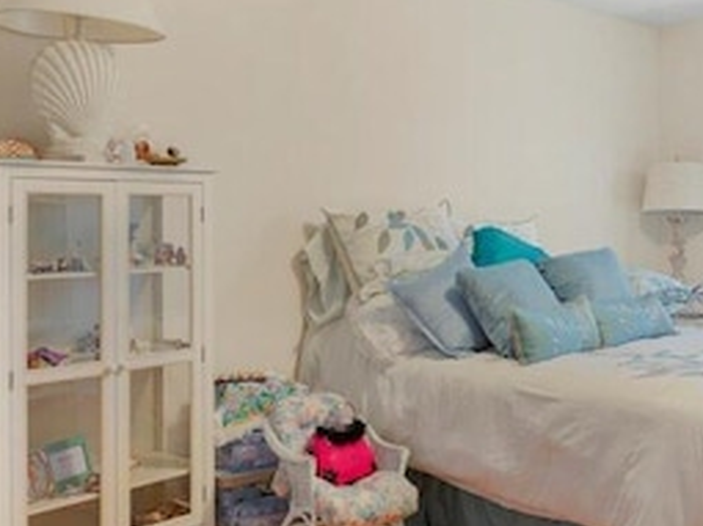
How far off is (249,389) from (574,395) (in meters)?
1.28

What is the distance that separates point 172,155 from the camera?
9.88 feet

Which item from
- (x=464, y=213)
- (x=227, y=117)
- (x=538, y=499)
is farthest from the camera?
(x=464, y=213)

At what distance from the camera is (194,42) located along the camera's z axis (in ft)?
11.0

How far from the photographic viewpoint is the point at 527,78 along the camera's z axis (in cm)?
448

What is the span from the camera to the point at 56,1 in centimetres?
265

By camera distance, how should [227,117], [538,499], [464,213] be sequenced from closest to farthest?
1. [538,499]
2. [227,117]
3. [464,213]

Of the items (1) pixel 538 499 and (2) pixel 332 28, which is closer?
(1) pixel 538 499

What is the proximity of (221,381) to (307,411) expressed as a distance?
44 centimetres

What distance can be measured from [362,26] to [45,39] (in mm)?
1317

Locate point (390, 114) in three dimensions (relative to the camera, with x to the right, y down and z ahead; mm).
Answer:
(188, -678, 3935)

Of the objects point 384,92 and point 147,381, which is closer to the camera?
point 147,381

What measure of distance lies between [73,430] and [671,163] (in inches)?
137

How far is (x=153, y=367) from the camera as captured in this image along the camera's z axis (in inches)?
115

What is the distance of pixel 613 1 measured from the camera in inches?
177

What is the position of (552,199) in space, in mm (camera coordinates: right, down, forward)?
(1103, -347, 4611)

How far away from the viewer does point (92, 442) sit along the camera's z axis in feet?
9.37

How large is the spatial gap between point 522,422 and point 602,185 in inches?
98.4

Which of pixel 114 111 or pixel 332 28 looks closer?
pixel 114 111

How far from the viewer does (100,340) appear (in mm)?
2821

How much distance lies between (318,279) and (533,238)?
120 centimetres

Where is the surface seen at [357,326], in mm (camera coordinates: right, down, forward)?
(38, 241, 3417)

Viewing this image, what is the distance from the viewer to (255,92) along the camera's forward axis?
3.51m
